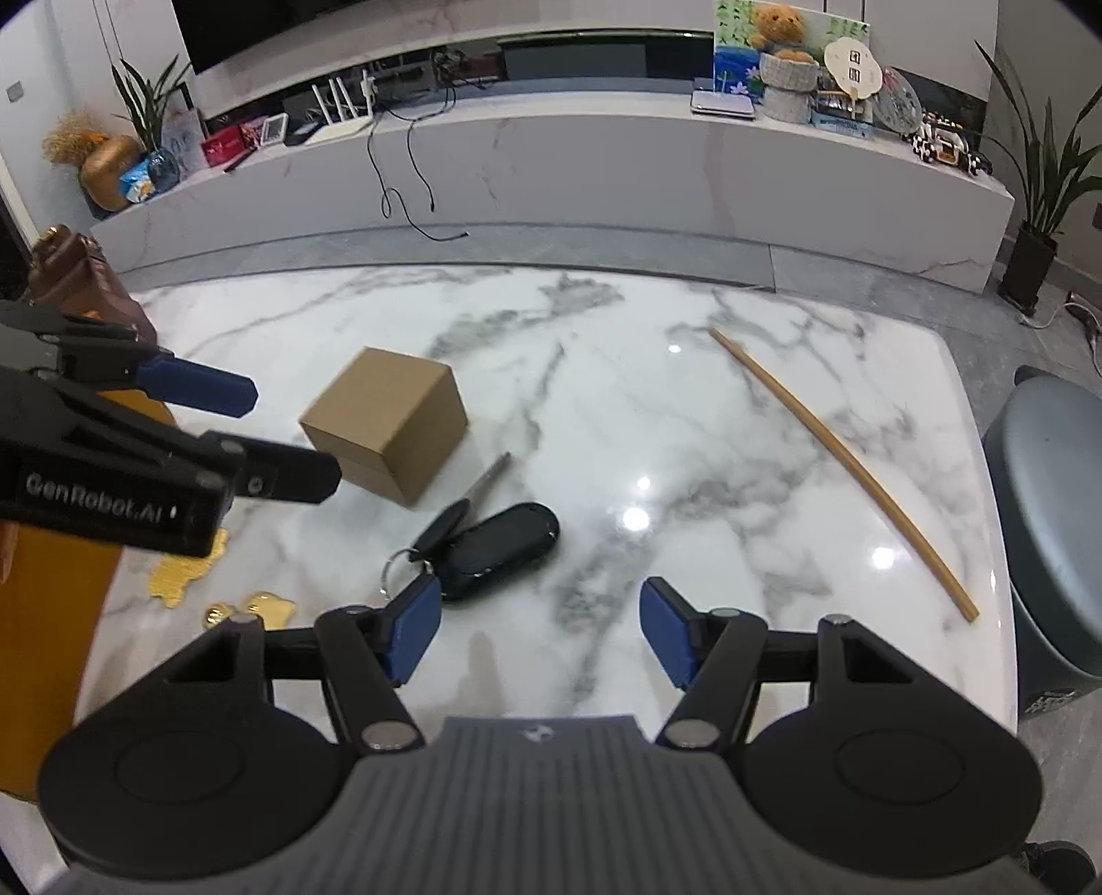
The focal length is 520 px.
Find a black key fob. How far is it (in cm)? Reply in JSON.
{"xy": [507, 542], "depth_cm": 21.6}
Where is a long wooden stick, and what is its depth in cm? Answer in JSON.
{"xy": [908, 529], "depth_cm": 20.1}
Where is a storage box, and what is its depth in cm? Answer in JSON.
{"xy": [392, 418], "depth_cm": 22.5}
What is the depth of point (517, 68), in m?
1.117
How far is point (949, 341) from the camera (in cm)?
83.3
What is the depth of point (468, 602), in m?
0.216
